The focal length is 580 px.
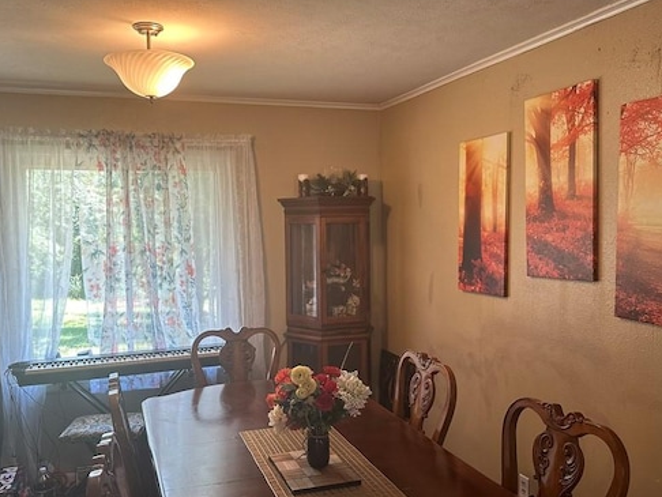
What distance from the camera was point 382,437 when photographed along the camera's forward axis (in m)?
2.13

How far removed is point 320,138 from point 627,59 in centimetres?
216

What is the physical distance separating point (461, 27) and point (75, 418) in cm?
307

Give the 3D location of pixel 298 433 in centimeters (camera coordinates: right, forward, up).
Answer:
(-12, 215, -70)

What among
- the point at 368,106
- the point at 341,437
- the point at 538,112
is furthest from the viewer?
the point at 368,106

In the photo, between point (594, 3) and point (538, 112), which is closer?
point (594, 3)

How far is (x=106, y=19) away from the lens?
2255mm

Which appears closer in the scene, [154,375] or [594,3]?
[594,3]

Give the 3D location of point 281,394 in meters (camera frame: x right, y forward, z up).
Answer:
(-0.16, 1.80, -0.46)

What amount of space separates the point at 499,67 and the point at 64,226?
2.63m

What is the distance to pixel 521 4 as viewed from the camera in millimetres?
2244

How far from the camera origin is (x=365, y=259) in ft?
12.5

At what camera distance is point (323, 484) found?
171 cm

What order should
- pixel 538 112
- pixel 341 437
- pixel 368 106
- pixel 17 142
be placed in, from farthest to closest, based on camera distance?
pixel 368 106, pixel 17 142, pixel 538 112, pixel 341 437

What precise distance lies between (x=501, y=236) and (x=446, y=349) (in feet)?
2.86

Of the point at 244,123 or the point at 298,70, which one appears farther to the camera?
the point at 244,123

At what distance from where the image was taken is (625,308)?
7.38 feet

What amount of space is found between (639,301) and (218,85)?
2.50m

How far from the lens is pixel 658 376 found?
2149mm

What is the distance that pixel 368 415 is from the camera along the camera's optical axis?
2.39m

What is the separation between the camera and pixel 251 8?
2191 mm

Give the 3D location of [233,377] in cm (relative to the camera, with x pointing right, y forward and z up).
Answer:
(-53, 307, -70)

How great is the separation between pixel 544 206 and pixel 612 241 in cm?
40
